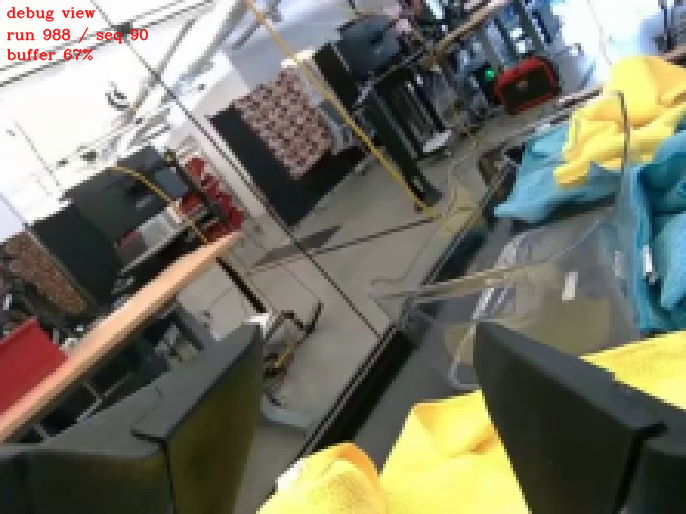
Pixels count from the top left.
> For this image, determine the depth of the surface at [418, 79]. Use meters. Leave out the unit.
3.82
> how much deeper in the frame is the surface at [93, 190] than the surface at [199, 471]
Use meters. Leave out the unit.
2.16
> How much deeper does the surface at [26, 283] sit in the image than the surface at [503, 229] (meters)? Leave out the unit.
1.48
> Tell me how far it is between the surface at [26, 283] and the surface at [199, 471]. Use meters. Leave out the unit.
2.42
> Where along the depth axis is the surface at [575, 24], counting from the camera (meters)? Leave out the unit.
3.64
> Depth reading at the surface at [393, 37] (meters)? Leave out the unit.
3.69
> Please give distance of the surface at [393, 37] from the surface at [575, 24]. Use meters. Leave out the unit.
1.42
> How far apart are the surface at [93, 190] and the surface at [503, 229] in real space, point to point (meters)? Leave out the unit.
2.20
